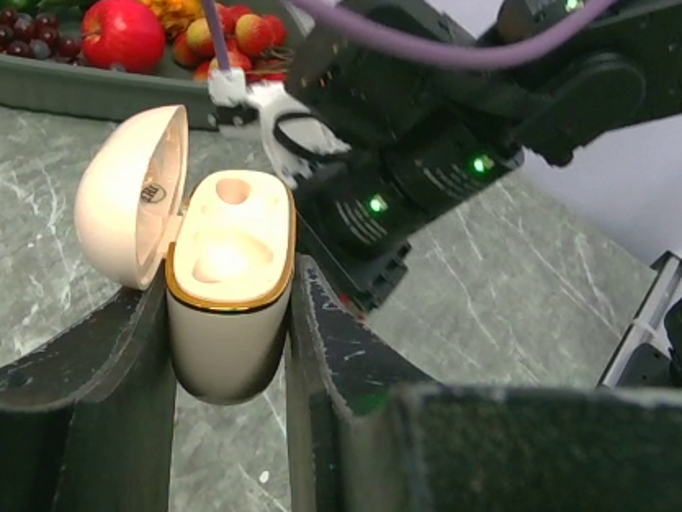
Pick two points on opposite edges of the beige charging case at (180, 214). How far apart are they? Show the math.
Real span ~ 5.1 cm
Edge pixels: (116, 129), (282, 349)
Span in the image = sqrt((282 - 116)**2 + (349 - 129)**2) = 276 px
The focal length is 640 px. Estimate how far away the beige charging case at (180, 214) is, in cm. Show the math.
Distance = focal length * real span / span in the image = 640 * 5.1 / 276 = 11.8 cm
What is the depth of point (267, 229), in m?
0.13
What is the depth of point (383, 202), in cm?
33.9
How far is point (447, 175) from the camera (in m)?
0.32
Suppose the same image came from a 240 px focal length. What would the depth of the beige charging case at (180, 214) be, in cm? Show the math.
Distance = focal length * real span / span in the image = 240 * 5.1 / 276 = 4.4 cm
